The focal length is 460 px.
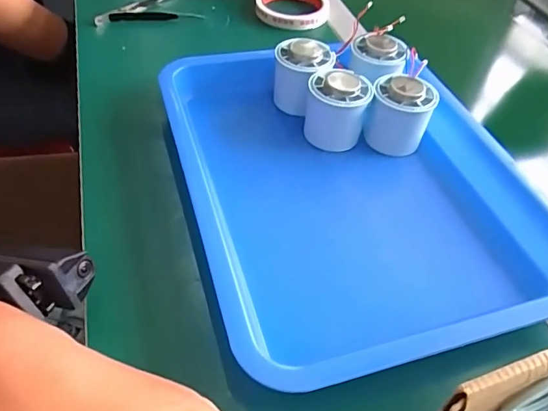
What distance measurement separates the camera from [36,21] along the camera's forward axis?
0.624 metres

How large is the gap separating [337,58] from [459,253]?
0.716ft

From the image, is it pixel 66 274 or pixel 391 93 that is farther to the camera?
pixel 391 93

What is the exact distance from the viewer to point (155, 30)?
0.554 meters

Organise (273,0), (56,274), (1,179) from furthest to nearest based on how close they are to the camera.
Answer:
(1,179) > (273,0) > (56,274)

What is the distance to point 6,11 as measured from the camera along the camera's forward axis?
60.3 centimetres

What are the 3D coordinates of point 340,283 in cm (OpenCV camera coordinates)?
(7.0, 8.2, 48.6)

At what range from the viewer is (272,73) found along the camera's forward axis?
1.481ft

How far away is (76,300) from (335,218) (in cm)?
26.2

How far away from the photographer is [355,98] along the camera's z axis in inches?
15.04

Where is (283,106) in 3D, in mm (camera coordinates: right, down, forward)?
(10, -96, 449)

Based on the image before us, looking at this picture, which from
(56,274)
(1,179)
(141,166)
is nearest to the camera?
(56,274)

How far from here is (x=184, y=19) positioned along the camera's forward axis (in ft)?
1.828

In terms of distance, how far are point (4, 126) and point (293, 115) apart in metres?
0.655

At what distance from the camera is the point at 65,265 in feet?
0.859

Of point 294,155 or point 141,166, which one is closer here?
point 141,166

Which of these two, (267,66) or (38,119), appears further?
(38,119)

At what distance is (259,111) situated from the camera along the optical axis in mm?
468

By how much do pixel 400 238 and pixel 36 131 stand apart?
2.342 feet

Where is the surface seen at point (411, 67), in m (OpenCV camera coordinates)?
(0.130, -0.131, 0.441)

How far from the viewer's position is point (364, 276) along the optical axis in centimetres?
47.6

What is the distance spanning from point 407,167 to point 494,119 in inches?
32.58

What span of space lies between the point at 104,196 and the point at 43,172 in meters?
0.488
